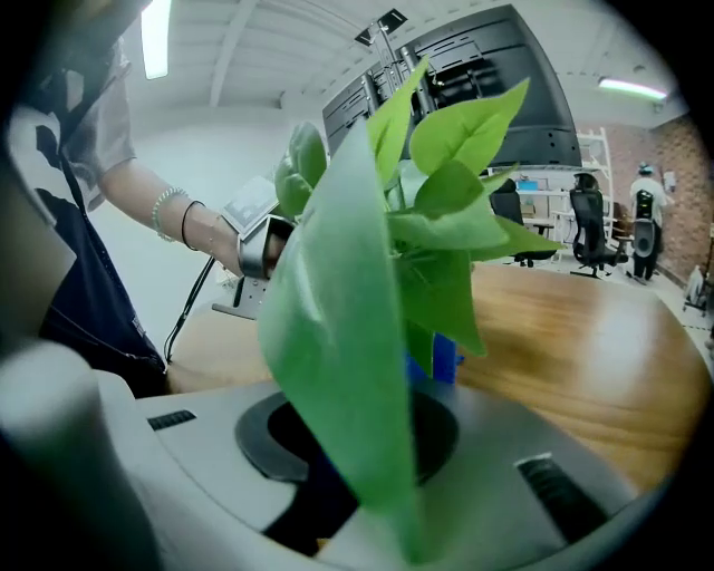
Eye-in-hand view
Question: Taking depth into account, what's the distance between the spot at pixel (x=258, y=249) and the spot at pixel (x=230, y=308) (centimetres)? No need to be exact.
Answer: Roughly 7 centimetres.

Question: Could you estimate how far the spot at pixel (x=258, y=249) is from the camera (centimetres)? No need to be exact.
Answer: Around 13 centimetres.

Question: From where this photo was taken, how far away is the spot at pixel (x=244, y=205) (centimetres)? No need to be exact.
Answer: The spot at pixel (x=244, y=205) sits about 14 centimetres away.

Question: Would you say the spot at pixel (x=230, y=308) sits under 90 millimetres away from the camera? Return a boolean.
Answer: false

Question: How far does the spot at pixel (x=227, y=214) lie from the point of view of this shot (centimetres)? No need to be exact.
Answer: I'd say 14 centimetres.

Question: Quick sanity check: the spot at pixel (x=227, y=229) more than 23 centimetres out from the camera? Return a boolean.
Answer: false

